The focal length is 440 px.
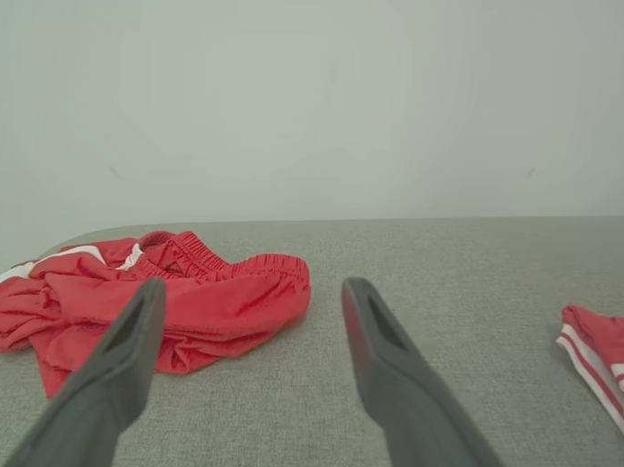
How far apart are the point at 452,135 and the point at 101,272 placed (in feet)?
1.58

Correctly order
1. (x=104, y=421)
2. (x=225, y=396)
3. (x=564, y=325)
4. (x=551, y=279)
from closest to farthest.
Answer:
(x=104, y=421) < (x=225, y=396) < (x=564, y=325) < (x=551, y=279)

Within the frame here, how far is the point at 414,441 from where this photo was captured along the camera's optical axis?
0.08 meters

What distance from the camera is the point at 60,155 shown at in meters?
0.63

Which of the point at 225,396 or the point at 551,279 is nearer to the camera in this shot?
the point at 225,396

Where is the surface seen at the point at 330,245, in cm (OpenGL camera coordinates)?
(1.7, -1.2, -41.7)

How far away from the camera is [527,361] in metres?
0.27

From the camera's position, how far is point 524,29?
1.891 ft

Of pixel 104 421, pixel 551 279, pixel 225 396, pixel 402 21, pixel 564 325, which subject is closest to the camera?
pixel 104 421

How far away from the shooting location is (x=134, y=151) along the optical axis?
0.63 m

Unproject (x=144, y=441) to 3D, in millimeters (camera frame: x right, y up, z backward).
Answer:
(-91, -114, -222)

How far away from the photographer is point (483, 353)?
27.8 cm

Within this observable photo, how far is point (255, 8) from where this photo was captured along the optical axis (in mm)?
563

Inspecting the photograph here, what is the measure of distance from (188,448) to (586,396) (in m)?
0.22

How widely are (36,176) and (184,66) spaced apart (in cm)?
29.5

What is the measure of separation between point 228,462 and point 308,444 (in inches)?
1.68

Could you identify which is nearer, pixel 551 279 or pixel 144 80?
pixel 551 279

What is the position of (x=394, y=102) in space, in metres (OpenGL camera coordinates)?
(0.103, 0.167, -0.607)

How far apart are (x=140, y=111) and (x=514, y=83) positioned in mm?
485

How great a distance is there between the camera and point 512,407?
24.1cm

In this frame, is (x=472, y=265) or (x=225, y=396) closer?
(x=225, y=396)

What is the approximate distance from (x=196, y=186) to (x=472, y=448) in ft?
2.04

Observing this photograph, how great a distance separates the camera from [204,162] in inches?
25.05
